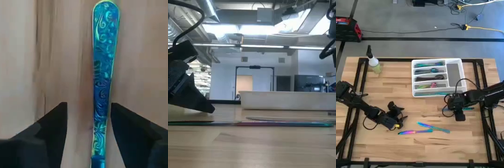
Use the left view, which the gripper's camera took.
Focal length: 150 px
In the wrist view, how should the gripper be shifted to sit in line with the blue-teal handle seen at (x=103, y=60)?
right by 0.9 centimetres; up by 3.3 centimetres
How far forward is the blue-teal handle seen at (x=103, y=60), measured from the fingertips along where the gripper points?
1.1 centimetres
